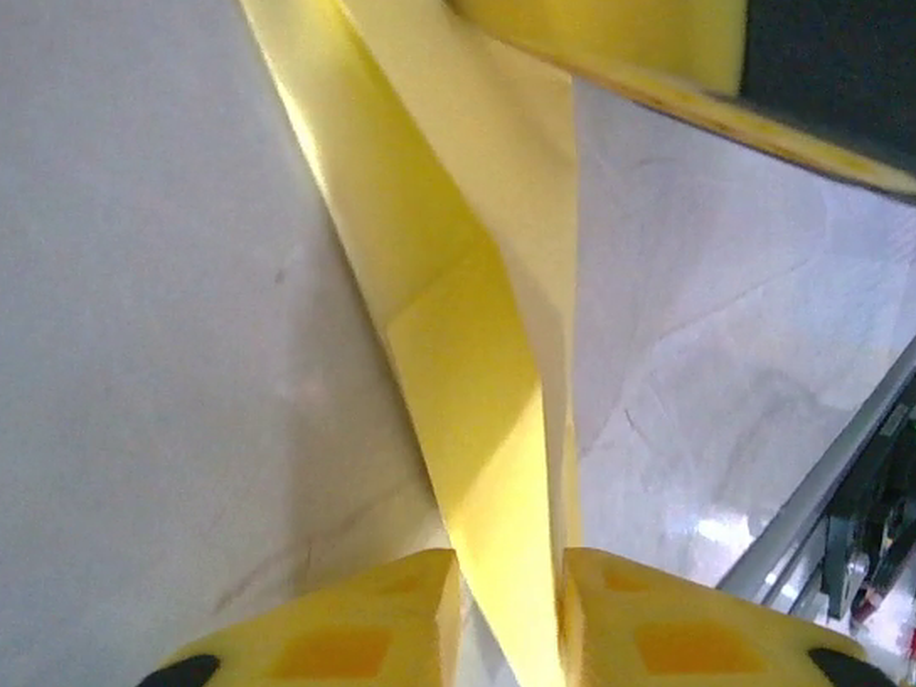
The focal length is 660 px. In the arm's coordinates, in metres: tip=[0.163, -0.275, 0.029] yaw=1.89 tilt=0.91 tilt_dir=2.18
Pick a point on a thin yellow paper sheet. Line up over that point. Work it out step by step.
Thin yellow paper sheet: pixel (436, 133)
Spot straight below the gripper: (451, 556)
Error right in the picture ≈ -0.001 m
Error up in the picture ≈ 0.061 m
Picture right, in the arm's axes = (cos(yaw), sin(yaw)) = (cos(1.89), sin(1.89)) = (-0.314, 0.949)
Picture up, in the arm's axes = (-sin(yaw), cos(yaw)) = (-0.949, -0.314)
Move = error right × picture right + error up × picture up = -0.001 × (-0.314, 0.949) + 0.061 × (-0.949, -0.314) = (-0.058, -0.020) m
New position = tip + move = (0.163, -0.275) + (-0.058, -0.020) = (0.105, -0.295) m
Distance to move = √((-0.058)² + (-0.020)²) = 0.061 m
Already lined up (within 0.02 m)? 0.061 ≥ 0.02, so no
